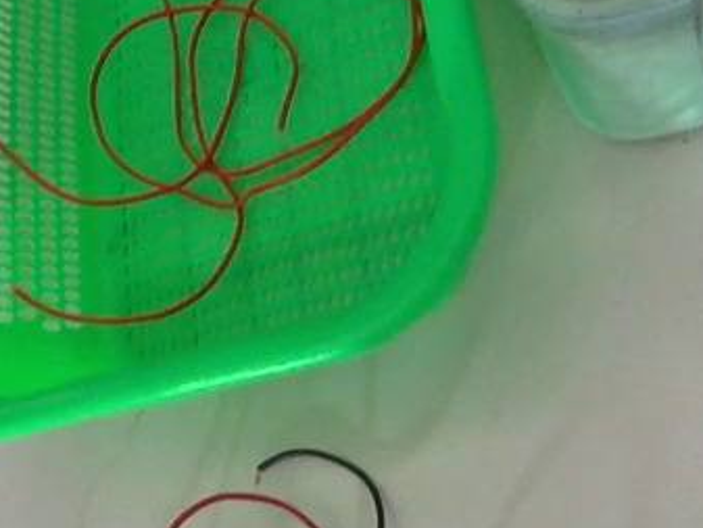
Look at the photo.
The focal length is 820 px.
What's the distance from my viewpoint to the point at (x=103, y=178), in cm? 44.7 cm
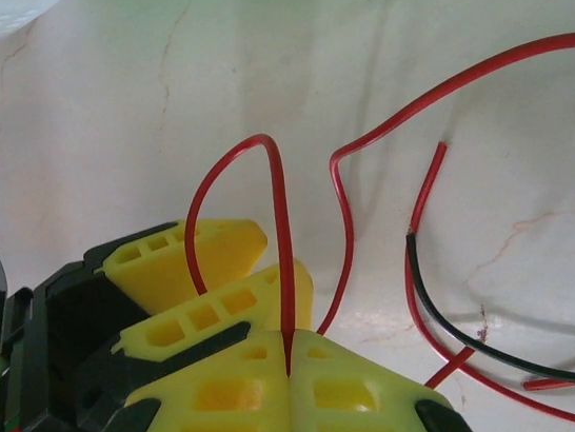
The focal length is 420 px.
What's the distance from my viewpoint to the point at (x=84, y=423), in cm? 10.6 cm
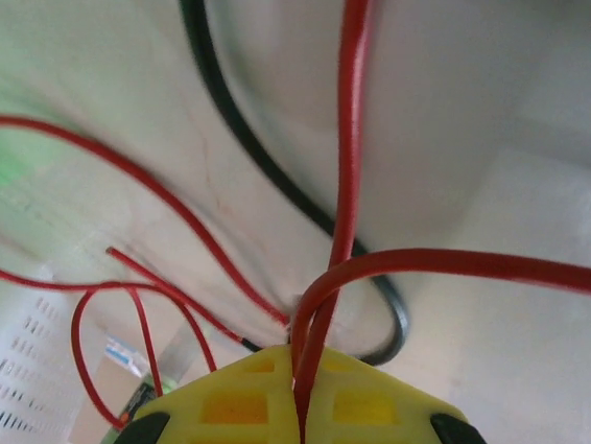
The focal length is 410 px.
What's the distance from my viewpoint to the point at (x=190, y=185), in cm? 9.1 cm
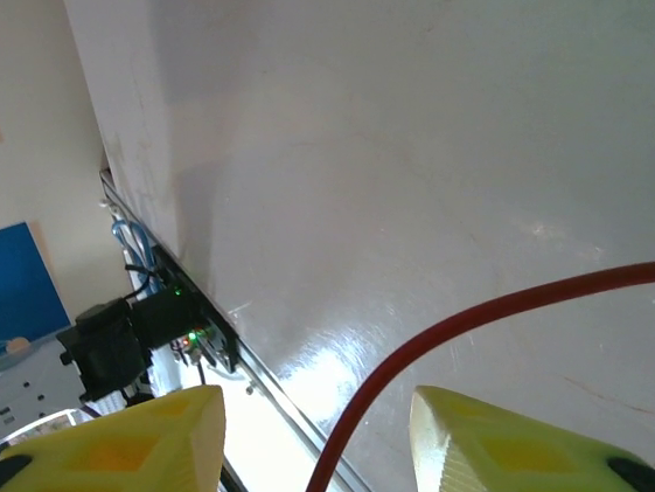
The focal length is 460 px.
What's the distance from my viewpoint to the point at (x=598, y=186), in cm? 13.8 cm
